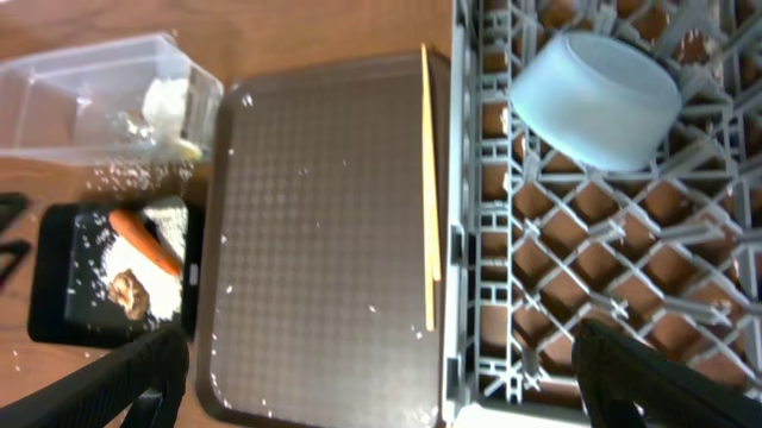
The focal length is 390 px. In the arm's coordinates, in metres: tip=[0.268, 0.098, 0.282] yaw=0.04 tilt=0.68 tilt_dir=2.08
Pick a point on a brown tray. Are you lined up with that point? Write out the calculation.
Brown tray: pixel (318, 348)
Spot straight below the gripper: (482, 298)
Gap right in the image ≈ -0.172 m
Gap up in the image ≈ -0.057 m
Image right, in the arm's axes = (cos(yaw), sin(yaw)) = (cos(0.04), sin(0.04)) = (0.999, 0.040)
Image up, in the arm's axes = (-sin(yaw), cos(yaw)) = (-0.040, 0.999)
Move = gap right · image right + gap up · image up = -0.172 · (0.999, 0.040) + (-0.057) · (-0.040, 0.999) = (-0.170, -0.064) m
New position = tip + move = (0.268, 0.098) + (-0.170, -0.064) = (0.098, 0.034) m
Distance to move = √((-0.170)² + (-0.064)²) = 0.182 m
Lined up (within 0.02 m)? 0.182 ≥ 0.02, so no
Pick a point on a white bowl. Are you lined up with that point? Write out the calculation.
White bowl: pixel (597, 100)
Spot straight below the gripper: (482, 298)
Gap right in the image ≈ 0.086 m
Gap up in the image ≈ 0.131 m
Image right, in the arm's axes = (cos(yaw), sin(yaw)) = (cos(0.04), sin(0.04)) = (0.999, 0.040)
Image up, in the arm's axes = (-sin(yaw), cos(yaw)) = (-0.040, 0.999)
Move = gap right · image right + gap up · image up = 0.086 · (0.999, 0.040) + 0.131 · (-0.040, 0.999) = (0.081, 0.134) m
New position = tip + move = (0.268, 0.098) + (0.081, 0.134) = (0.349, 0.232) m
Distance to move = √(0.081² + 0.134²) = 0.157 m
Lined up (within 0.02 m)? 0.157 ≥ 0.02, so no
